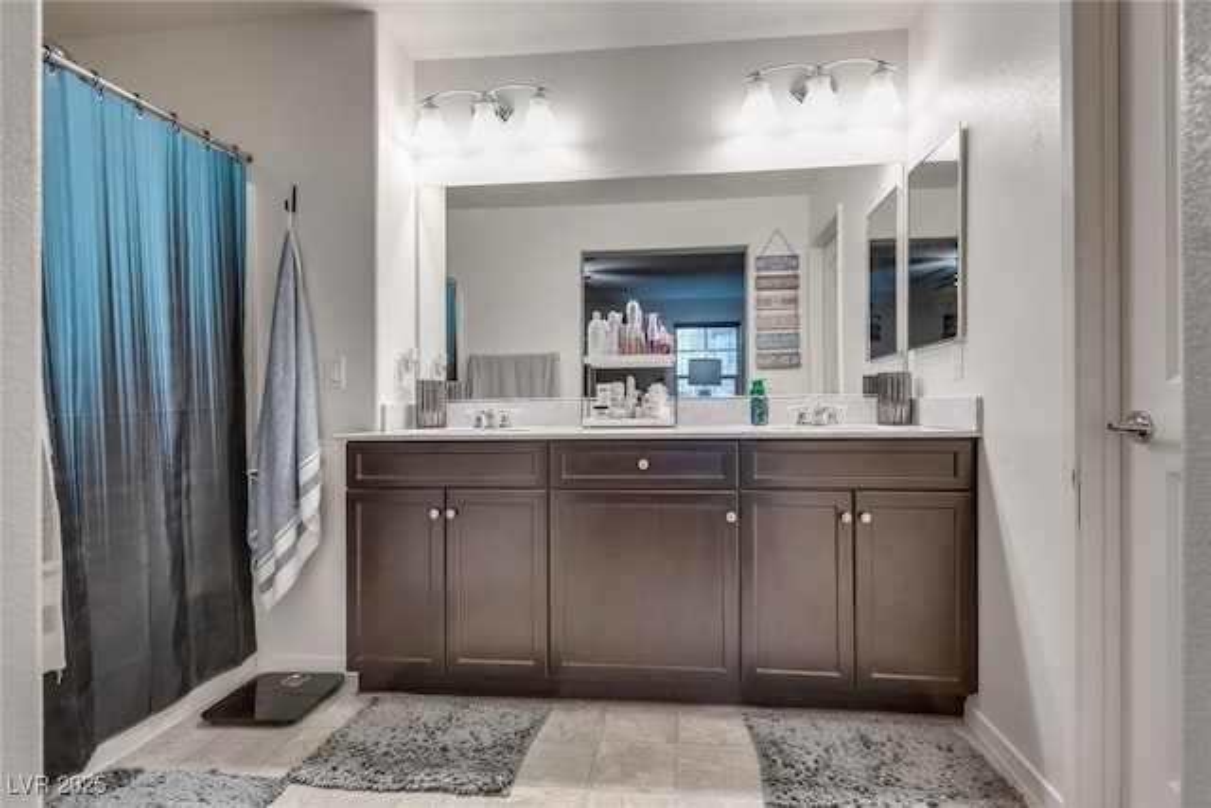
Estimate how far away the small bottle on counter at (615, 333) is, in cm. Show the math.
Edges: (615, 311), (612, 355)
Real size ~ 18.4 cm
Size in pixels = sqrt((615 - 612)**2 + (355 - 311)**2) = 44 px
Focal length ~ 630 px
Depth = focal length * real size / size in pixels = 630 * 18.4 / 44 = 263.5 cm
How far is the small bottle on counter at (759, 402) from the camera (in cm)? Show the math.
Edges: (758, 378), (760, 426)
Real size ~ 19.0 cm
Size in pixels = sqrt((760 - 758)**2 + (426 - 378)**2) = 48 px
Depth = focal length * real size / size in pixels = 630 * 19.0 / 48 = 249.4 cm
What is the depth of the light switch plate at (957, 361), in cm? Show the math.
Edges: (957, 341), (957, 380)
Real size ~ 12.8 cm
Size in pixels = 380 - 341 = 39 px
Depth = focal length * real size / size in pixels = 630 * 12.8 / 39 = 206.8 cm
